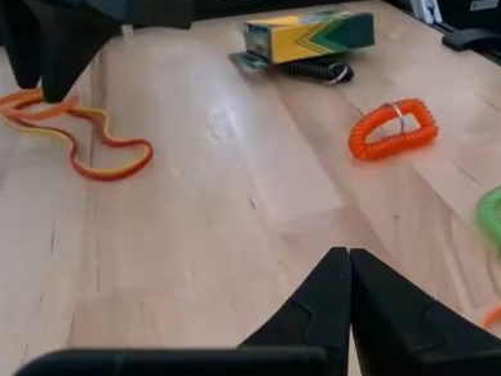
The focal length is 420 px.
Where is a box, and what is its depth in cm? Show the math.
Pixel: (327, 32)
Opposite edges: (246, 44), (374, 27)
Size in pixels = √((374 - 246)² + (44 - 27)²) = 129 px
Actual size ≈ 11.4 cm
Distance from the camera = focal length · actual size / size in pixels = 420 · 11.4 / 129 = 37.1 cm
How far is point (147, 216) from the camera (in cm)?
22.1
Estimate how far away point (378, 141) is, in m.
0.256
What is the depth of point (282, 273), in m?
0.189
